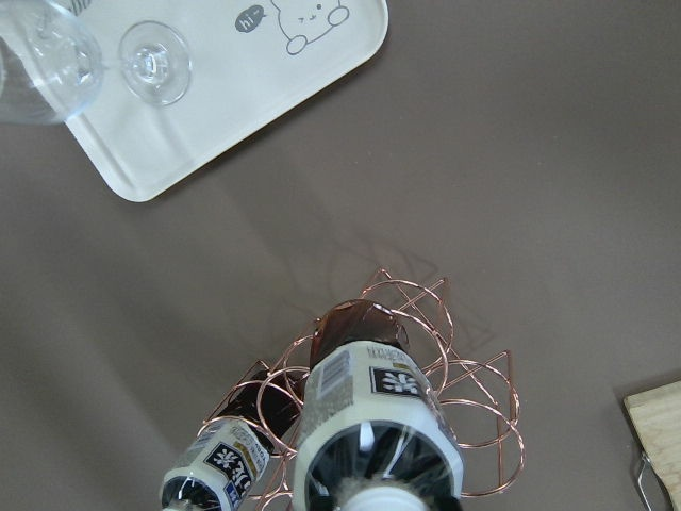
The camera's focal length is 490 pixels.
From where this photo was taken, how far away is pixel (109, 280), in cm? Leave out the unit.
53.0
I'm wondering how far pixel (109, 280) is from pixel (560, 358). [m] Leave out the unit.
0.466
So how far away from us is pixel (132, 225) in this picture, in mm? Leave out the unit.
501
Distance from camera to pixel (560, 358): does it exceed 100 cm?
No.
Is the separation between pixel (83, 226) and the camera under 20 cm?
No.
